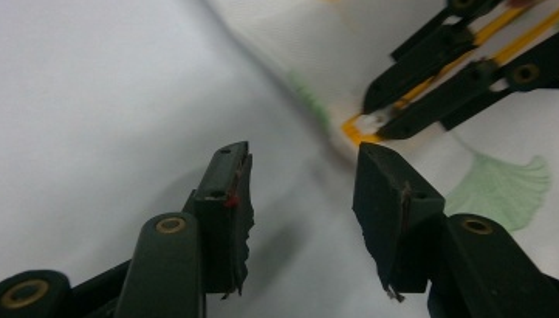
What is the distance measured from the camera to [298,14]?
0.545 ft

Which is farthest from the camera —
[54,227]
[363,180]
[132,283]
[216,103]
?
[216,103]

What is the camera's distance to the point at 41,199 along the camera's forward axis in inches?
4.84

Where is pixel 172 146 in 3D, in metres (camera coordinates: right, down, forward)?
(-0.044, -0.005, 0.137)

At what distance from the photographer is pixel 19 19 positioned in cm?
14.5

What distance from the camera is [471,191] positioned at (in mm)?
154

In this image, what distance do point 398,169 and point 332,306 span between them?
6.7 centimetres

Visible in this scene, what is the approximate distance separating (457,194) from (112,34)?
17.1 cm

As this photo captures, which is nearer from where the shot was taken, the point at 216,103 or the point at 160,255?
the point at 160,255

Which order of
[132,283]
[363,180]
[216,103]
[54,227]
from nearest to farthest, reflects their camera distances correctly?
[132,283] < [363,180] < [54,227] < [216,103]

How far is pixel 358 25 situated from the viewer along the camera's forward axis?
0.555ft

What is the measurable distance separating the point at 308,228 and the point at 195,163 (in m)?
0.052

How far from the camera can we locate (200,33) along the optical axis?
0.155 meters

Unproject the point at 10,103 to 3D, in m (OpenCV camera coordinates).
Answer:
(-0.109, -0.023, 0.133)

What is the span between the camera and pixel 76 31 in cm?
14.7

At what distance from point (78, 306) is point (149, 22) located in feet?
0.432

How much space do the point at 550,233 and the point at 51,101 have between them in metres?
0.225

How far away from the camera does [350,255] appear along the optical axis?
0.132 metres

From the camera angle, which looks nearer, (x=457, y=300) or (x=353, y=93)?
(x=457, y=300)

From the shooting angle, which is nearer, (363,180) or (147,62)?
(363,180)

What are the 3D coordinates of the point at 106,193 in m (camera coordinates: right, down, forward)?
(-0.067, 0.013, 0.127)

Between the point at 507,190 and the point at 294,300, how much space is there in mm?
113

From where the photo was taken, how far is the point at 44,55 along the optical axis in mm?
141
